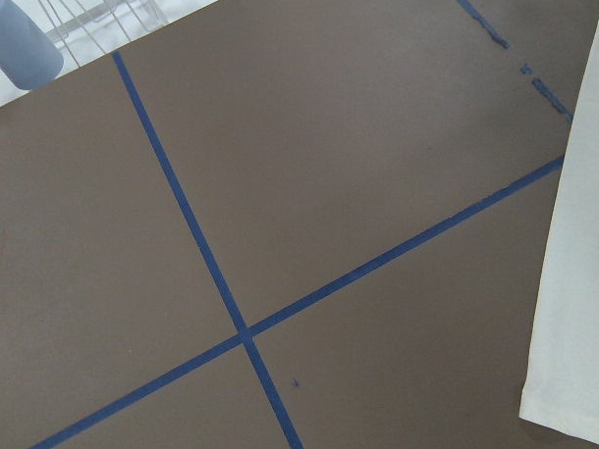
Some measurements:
**Question:** Give me the depth of point x=108, y=320. In centimetres, please. Roughly is fine. Tell me briefly.
**Answer:** The camera is 47 cm from point x=108, y=320.

**Question:** Does the gap between the lens and point x=131, y=369 exceed 80 cm? (yes/no)
**Answer:** No.

**Question:** Distance of point x=190, y=299 from the lens? In centimetres, please. Roughly is fine. Tell me briefly.
**Answer:** Its depth is about 47 cm.

**Question:** I want to know how far point x=435, y=199 is from the camera. In centimetres, please. Roughly is fine. Tell me briefly.
**Answer:** Close to 48 cm.

**Question:** Which would the camera see as farther away: point x=516, y=247 or point x=138, y=157? Tell me briefly.
**Answer:** Point x=138, y=157 is further.

